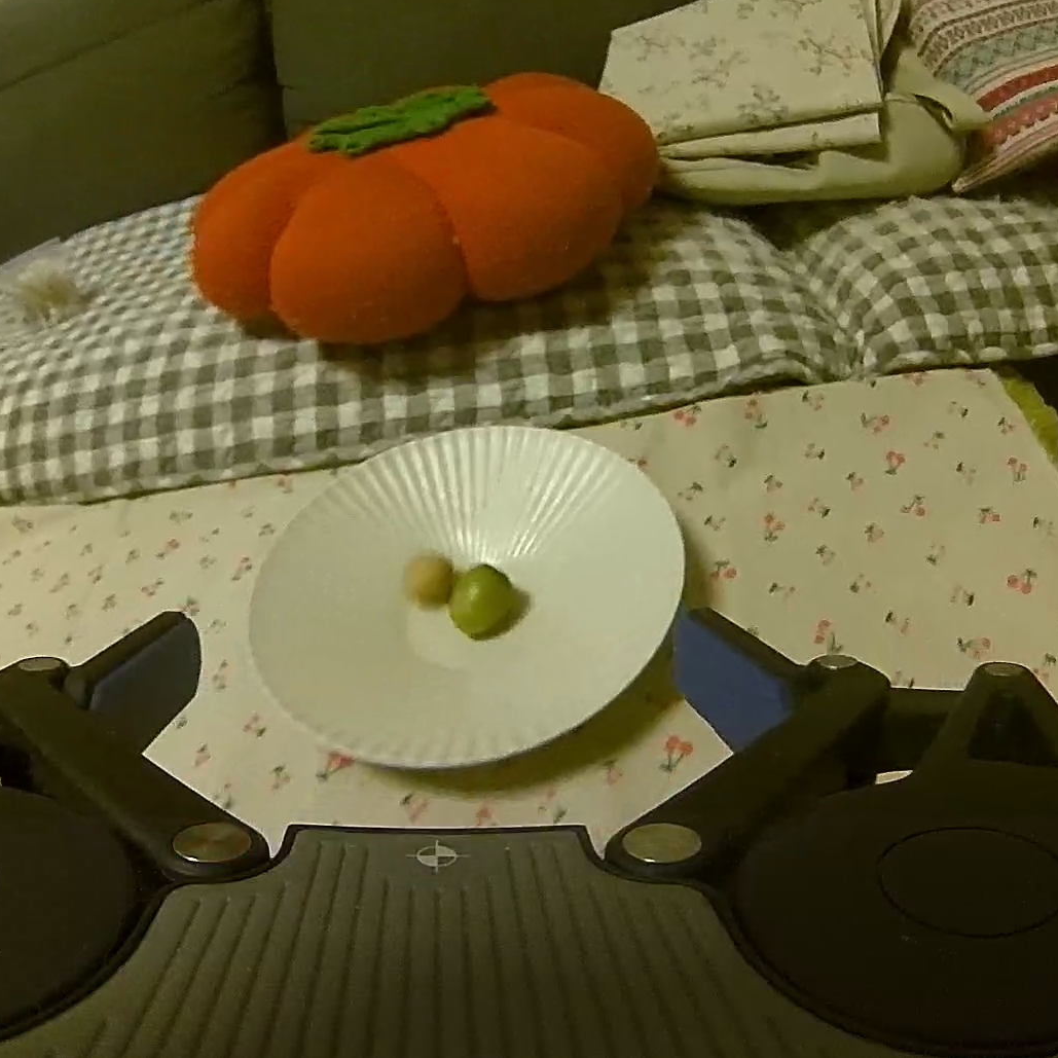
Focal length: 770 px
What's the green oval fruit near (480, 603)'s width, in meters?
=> 0.034 m
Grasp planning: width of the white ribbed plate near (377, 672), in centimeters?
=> 21.4 cm
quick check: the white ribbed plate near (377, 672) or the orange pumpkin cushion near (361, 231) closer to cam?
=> the white ribbed plate
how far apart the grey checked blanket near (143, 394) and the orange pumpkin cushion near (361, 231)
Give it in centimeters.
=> 21.8 cm
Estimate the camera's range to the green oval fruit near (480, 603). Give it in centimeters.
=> 37.2 cm
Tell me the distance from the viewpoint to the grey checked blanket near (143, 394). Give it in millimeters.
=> 556 mm
